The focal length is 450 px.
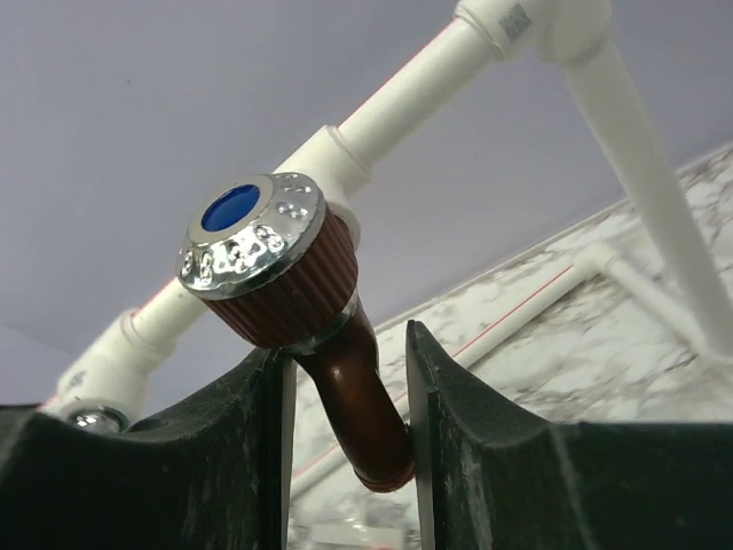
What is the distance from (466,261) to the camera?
67.1 centimetres

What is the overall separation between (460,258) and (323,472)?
1.194 feet

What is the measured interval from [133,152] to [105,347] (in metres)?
0.408

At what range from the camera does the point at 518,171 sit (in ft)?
1.853

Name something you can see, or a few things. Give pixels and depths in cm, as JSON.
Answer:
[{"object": "copper faucet", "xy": [294, 292], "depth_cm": 9.6}, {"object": "white pipe tee", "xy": [332, 151], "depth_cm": 18.9}]

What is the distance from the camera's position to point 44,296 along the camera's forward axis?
0.736m

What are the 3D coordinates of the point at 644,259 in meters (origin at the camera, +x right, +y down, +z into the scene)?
(0.311, -0.021, 0.505)

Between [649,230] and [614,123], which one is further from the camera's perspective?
[649,230]

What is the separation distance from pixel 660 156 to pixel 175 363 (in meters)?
0.860

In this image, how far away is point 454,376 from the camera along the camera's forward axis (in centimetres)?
9.8

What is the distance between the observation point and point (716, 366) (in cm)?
39.3

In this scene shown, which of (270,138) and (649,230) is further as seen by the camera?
(270,138)

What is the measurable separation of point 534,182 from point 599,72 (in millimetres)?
392

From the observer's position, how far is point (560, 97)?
502 mm

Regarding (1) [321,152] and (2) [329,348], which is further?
(1) [321,152]

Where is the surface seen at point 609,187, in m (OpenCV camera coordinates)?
(0.310, -0.118, 0.576)

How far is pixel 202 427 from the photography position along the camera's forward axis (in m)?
0.069

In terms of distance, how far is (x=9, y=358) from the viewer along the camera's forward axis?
2.522ft
